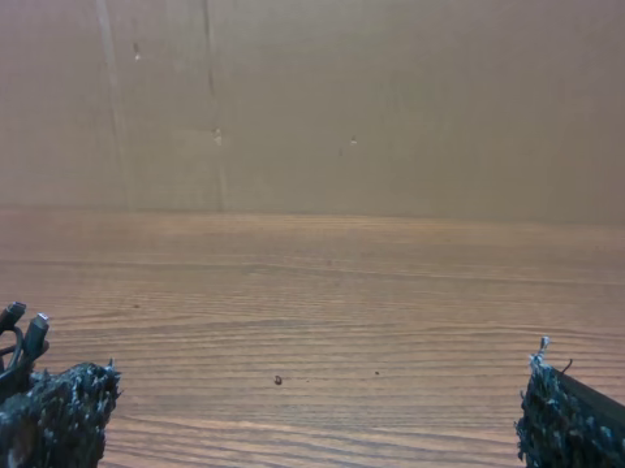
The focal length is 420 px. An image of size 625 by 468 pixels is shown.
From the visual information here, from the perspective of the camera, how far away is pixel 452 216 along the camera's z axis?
0.621 m

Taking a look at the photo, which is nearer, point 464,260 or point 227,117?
point 464,260

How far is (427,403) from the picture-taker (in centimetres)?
31.6

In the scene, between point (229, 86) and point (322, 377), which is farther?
point (229, 86)

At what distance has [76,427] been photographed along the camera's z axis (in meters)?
0.083

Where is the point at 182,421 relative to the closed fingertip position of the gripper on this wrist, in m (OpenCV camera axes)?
(-0.095, 0.101, 0.210)

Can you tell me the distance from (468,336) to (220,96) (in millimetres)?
433

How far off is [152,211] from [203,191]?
86 mm

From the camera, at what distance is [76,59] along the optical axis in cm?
57.1

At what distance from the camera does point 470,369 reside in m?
0.347

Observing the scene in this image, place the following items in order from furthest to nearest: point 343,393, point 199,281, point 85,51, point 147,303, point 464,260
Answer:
point 85,51 > point 464,260 > point 199,281 > point 147,303 > point 343,393

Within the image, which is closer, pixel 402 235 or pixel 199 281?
pixel 199 281

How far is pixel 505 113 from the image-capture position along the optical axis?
1.815 ft

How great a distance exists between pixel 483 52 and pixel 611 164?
241 millimetres

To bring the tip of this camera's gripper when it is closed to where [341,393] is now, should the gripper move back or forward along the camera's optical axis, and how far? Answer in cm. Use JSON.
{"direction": "forward", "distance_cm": 23.1}

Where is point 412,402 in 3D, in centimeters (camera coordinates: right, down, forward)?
(7.5, 12.7, 31.7)

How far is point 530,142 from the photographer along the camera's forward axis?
0.566 m

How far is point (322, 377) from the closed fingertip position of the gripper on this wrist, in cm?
26.0

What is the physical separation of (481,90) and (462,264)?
0.232 metres

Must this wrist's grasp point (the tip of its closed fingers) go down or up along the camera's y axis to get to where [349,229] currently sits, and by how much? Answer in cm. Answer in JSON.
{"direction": "up", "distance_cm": 4.1}

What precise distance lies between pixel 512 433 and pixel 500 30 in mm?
458

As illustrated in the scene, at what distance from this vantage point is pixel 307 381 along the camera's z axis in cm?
33.7

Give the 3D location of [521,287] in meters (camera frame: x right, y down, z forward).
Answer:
(0.228, 0.059, 0.454)

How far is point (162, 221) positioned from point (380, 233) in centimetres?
31.3

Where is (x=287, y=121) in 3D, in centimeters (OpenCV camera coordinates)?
(-3.4, -15.5, 58.3)

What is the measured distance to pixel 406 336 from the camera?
0.387 m

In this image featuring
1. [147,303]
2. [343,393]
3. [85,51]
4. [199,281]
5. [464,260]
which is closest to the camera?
[343,393]
